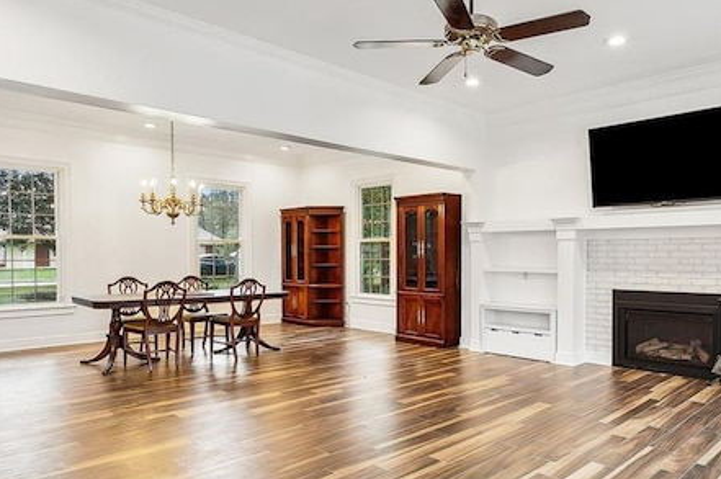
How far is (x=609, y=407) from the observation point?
4.19 m

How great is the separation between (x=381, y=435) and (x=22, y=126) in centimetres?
654

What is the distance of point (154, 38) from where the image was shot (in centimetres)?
430

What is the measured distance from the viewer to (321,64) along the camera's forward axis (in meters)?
5.23

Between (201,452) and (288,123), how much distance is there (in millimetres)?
2835

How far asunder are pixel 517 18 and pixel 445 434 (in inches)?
124

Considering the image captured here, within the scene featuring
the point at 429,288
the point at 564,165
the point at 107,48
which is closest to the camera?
the point at 107,48

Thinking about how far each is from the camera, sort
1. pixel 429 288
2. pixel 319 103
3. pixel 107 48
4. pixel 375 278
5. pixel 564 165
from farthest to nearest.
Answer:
pixel 375 278 → pixel 429 288 → pixel 564 165 → pixel 319 103 → pixel 107 48

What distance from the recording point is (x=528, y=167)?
21.7 feet

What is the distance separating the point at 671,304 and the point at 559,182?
6.10ft

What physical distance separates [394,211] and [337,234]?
1.45 m

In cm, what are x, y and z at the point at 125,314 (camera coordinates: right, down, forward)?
(-297, 97, 725)

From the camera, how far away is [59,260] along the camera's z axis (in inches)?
311

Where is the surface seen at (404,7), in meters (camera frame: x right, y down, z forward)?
(0.33, -1.69, 4.08)

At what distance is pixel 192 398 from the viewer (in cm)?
487

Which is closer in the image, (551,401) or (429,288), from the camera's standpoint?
(551,401)

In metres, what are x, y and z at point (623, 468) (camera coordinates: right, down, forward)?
(1.53, 1.33, 2.99)

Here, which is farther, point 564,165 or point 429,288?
point 429,288

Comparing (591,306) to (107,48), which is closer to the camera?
(107,48)

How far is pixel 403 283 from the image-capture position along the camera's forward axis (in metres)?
7.80

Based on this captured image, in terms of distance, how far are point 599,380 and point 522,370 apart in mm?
812

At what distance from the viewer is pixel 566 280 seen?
600cm

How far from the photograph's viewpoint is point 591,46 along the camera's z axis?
4.68m
